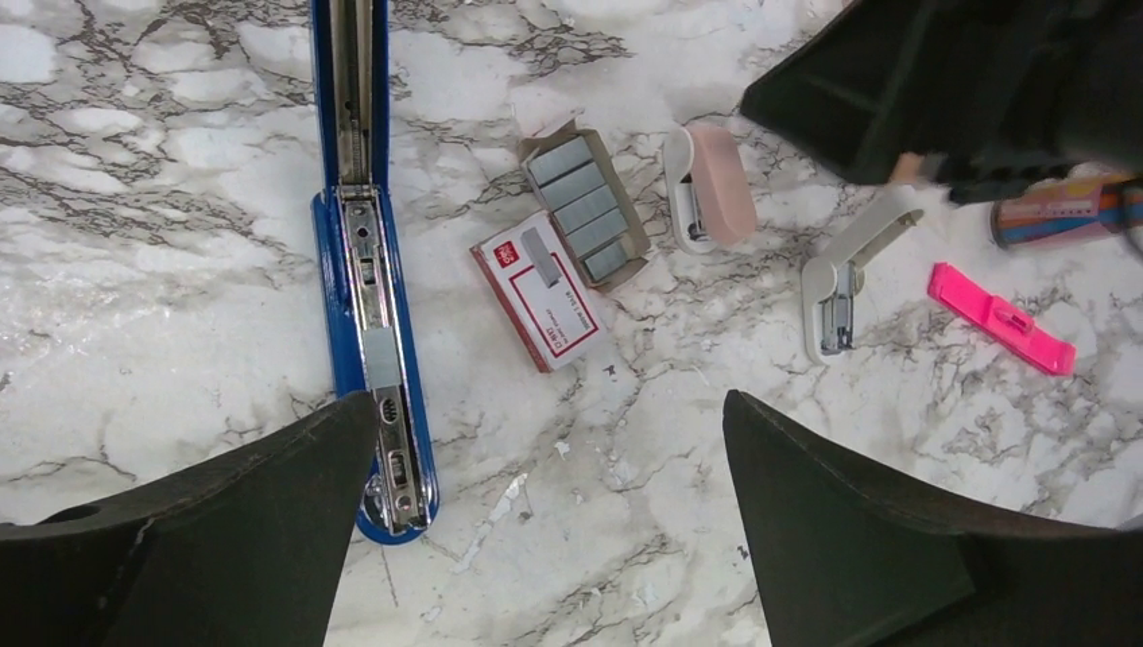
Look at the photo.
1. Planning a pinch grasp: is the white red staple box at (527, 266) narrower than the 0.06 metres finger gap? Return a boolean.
True
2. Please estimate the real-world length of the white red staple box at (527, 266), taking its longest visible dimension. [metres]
0.067
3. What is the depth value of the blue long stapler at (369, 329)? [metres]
0.227
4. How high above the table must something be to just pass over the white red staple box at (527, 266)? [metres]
0.017
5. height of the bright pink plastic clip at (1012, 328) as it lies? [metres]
0.018
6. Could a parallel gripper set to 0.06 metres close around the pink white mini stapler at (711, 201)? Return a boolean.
True
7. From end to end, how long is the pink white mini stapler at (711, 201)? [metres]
0.064
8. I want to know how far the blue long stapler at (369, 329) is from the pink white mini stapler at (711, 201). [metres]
0.173
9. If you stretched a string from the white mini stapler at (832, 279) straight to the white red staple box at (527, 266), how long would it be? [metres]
0.183
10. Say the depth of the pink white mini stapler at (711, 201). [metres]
0.291
